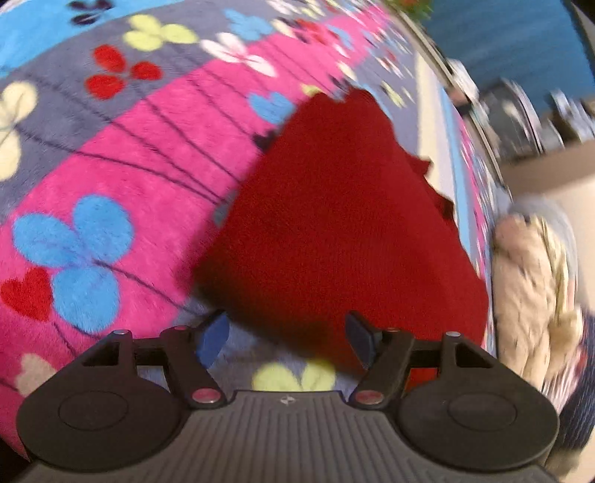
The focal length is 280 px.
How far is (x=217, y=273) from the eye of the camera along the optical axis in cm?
16.0

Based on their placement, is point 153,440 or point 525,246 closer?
point 153,440

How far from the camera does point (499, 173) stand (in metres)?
1.74

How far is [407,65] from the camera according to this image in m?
0.71

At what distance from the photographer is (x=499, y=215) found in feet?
3.84

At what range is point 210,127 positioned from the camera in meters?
0.18

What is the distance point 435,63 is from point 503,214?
1.13 metres

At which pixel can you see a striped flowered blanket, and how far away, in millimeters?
(111, 156), 134 millimeters

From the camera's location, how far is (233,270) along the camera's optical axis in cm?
16.0

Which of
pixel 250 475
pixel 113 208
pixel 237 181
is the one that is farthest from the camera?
pixel 237 181

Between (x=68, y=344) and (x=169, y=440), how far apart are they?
109 millimetres

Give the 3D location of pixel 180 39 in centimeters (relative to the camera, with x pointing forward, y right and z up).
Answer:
(18.0, -9.7, 18.6)

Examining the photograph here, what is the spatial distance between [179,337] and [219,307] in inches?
2.96

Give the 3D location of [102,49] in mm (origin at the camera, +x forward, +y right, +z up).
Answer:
(130, -142, 150)

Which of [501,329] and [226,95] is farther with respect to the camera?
[501,329]

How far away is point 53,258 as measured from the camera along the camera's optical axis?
10.5cm

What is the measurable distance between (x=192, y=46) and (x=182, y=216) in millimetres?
164

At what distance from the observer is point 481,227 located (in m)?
0.80

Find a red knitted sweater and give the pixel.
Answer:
[345, 230]
